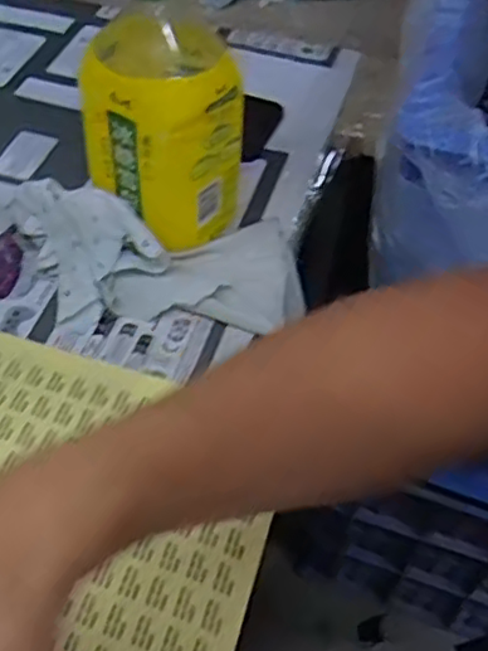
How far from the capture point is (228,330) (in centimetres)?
50.1

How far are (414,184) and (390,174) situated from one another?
3.9 cm

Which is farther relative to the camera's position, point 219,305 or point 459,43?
point 459,43

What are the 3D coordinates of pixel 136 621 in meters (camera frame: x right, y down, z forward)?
(-0.055, 0.149, 0.382)

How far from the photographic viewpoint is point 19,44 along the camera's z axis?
70.5cm

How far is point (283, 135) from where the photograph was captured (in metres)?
0.632

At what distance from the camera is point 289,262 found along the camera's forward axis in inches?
20.64

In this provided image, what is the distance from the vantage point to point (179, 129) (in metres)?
0.442

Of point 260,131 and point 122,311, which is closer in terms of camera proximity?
point 122,311

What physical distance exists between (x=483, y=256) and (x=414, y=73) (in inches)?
5.71

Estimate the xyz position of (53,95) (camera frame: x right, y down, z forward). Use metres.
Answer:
(-0.173, -0.209, 0.650)

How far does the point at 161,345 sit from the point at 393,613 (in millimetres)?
805

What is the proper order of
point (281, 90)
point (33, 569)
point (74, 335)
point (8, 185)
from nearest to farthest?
point (33, 569), point (74, 335), point (8, 185), point (281, 90)

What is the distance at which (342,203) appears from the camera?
31.99 inches

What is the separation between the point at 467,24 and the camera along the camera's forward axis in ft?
1.991

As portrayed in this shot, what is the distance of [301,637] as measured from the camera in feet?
2.012

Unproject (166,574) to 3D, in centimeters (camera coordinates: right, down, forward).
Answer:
(-4.1, 13.0, 39.5)

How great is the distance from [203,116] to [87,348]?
168 millimetres

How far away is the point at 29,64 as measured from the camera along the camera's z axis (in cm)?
68.3

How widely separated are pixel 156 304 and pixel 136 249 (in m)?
0.039

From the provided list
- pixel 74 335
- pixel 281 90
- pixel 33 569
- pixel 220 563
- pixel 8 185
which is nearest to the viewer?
pixel 33 569

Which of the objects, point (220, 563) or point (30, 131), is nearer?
point (220, 563)

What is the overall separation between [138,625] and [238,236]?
272 millimetres
